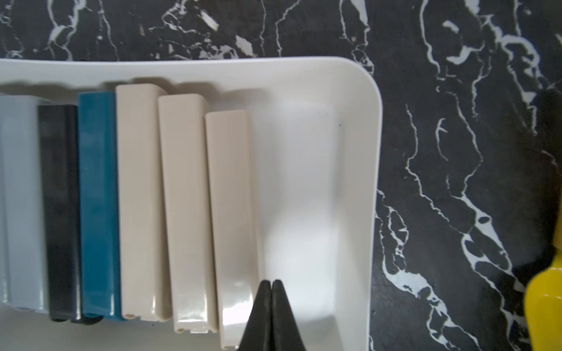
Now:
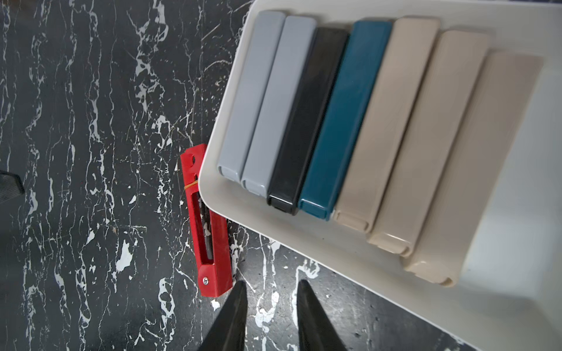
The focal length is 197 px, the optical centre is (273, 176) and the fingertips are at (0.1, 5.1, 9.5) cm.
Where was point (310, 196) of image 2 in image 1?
[92, 305]
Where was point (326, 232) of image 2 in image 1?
[138, 329]
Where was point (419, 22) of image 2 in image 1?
[138, 90]
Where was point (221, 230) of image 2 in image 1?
out of view
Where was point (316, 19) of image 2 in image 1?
[43, 95]
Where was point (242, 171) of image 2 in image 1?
[10, 299]
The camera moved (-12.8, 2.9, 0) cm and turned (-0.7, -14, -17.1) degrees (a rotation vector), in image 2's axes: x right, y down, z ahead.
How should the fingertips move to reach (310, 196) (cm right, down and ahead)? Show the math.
Match in image 1: (92, 305)
Lens distortion: small
With the camera's turn undone = (92, 305) rotated by (0.7, 14, 17.1) degrees = (144, 238)
Parallax in x = 144 − 310 = -166 px
Pixels from centre = 144 − 273 = -129 px
Depth = (focal length × move right − pixels from centre × move ahead) ÷ parallax = (197 × (-12.8) − (-129) × 0) ÷ (-166) = (-2521.6 − 0) ÷ (-166) = -2521.6 ÷ (-166) = 15.2 cm
Right of the camera ≈ 2.8 cm
Down from the camera ≈ 1.4 cm
From the fingertips = (right, down, depth) − fingertips = (2.8, 1.4, 15.2) − (0.1, 5.1, 9.5) = (2.7, -3.7, 5.7) cm
Between the fingers? no
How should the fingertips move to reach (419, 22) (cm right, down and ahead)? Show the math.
Match in image 1: (138, 90)
Lens distortion: small
With the camera's turn undone = (138, 90) rotated by (0.7, 14, 17.1) degrees = (225, 71)
Parallax in x = 225 − 419 = -194 px
Pixels from centre = 225 − 273 = -48 px
Depth = (focal length × move right − pixels from centre × move ahead) ÷ parallax = (197 × (-12.8) − (-48) × 0) ÷ (-194) = (-2521.6 − 0) ÷ (-194) = -2521.6 ÷ (-194) = 13.0 cm
Right of the camera ≈ 9.7 cm
Down from the camera ≈ -9.5 cm
From the fingertips = (right, down, depth) − fingertips = (9.7, -9.5, 13.0) − (0.1, 5.1, 9.5) = (9.6, -14.6, 3.5) cm
Between the fingers? no
